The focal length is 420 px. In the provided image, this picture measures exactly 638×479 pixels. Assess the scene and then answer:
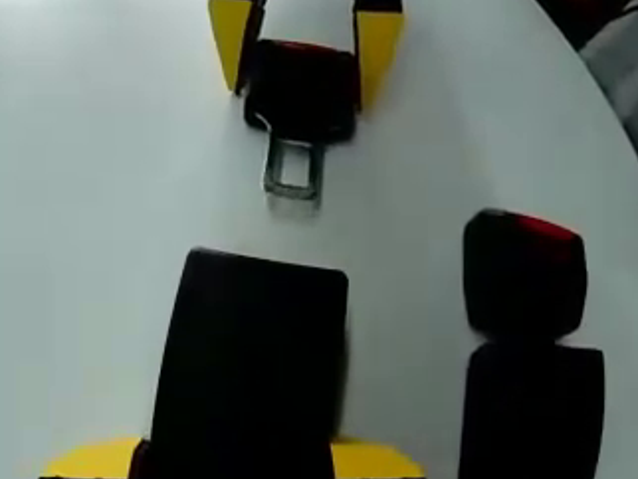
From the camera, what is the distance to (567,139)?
9.20 inches

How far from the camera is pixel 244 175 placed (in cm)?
17.5

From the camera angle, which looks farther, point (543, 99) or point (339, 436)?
point (543, 99)

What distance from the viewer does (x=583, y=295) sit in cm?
14.5

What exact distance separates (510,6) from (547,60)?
84mm

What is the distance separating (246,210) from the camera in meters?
0.166

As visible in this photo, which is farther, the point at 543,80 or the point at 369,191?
the point at 543,80

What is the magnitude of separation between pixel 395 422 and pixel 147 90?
0.190m

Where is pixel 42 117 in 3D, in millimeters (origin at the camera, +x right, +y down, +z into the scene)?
(-139, -64, 175)

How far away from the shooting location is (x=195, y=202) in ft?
0.539

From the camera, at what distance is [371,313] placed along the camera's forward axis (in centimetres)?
15.4

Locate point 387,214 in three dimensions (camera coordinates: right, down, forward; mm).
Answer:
(29, -10, 177)

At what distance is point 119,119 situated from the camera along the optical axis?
0.181 meters

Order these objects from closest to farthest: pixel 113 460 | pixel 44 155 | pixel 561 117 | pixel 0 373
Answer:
pixel 113 460 → pixel 0 373 → pixel 44 155 → pixel 561 117

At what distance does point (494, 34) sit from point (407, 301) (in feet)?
0.807

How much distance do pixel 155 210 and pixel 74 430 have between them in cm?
9.1

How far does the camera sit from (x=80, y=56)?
0.662 ft

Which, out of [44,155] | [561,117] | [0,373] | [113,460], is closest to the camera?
[113,460]

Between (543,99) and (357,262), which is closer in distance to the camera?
(357,262)

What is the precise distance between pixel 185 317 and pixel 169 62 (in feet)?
0.531

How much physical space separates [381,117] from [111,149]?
0.133 metres

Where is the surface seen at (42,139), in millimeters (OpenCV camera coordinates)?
(-132, -50, 168)

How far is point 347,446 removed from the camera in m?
0.099
